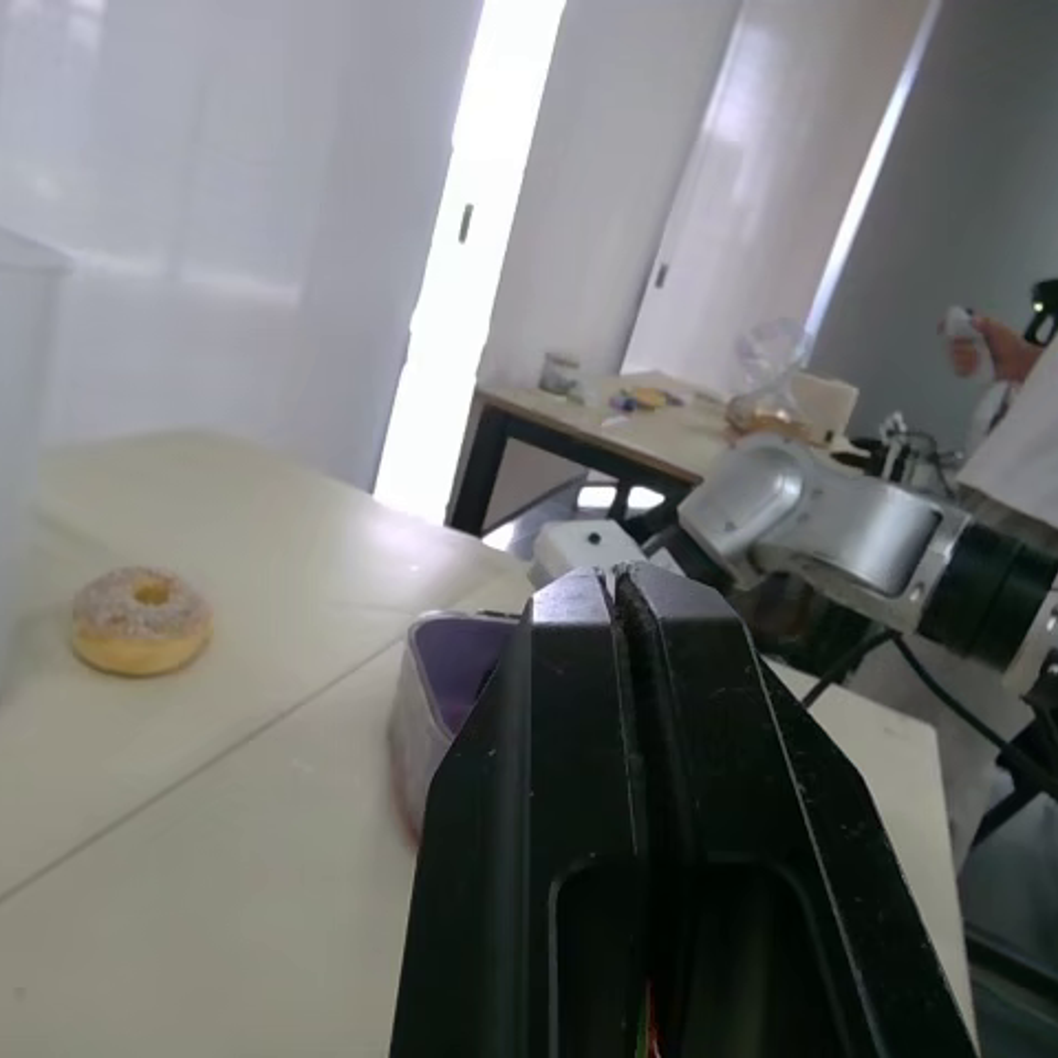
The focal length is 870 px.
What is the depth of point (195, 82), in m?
0.894
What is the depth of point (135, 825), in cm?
38.6
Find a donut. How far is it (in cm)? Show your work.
Location: (142, 622)
Opposite edges: (73, 621), (212, 621)
Apparent size = 212 - 73 = 139 px
Actual size: about 7.4 cm
Distance from the camera = focal length * actual size / apparent size = 870 * 7.4 / 139 = 46.3 cm
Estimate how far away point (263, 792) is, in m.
0.429
